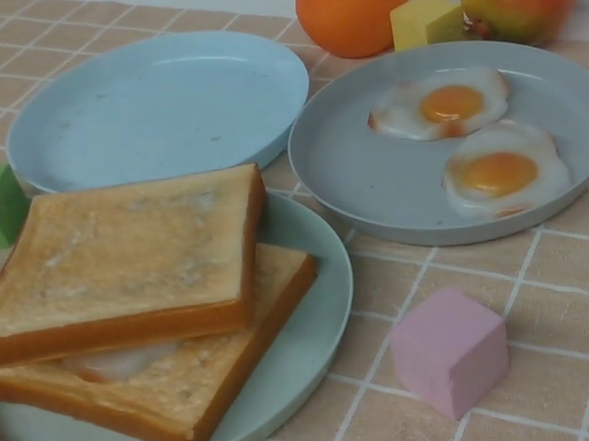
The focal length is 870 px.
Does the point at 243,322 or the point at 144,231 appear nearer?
the point at 243,322

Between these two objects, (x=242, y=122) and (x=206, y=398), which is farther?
(x=242, y=122)

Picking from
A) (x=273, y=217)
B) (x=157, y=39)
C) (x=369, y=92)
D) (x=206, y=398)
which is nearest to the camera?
(x=206, y=398)

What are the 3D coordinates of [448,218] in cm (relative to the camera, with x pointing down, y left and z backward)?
(-0.1, -7.9, -44.8)

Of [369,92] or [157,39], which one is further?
[157,39]

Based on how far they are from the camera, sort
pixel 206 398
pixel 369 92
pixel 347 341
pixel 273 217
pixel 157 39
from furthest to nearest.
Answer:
pixel 157 39
pixel 369 92
pixel 273 217
pixel 347 341
pixel 206 398

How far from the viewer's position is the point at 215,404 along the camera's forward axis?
37.2cm

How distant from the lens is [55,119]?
1.918 ft

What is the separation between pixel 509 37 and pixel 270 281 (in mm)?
251

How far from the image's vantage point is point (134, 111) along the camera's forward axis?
0.59 metres

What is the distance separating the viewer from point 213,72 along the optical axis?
24.02 inches

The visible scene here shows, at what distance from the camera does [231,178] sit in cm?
43.9

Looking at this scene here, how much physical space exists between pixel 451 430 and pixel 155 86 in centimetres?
35.1

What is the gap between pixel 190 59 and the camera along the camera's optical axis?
2.062ft

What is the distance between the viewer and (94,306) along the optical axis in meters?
0.38

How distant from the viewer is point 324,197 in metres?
0.47

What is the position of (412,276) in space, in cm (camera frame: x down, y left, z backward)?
(2.8, -5.8, -42.6)

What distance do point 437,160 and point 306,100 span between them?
101 millimetres

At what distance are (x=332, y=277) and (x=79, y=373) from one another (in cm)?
12.0

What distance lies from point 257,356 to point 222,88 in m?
0.25

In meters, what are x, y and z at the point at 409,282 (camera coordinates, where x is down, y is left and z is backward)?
(0.031, -0.056, -0.423)

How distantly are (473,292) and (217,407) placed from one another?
13.0 cm

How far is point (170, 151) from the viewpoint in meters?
0.55
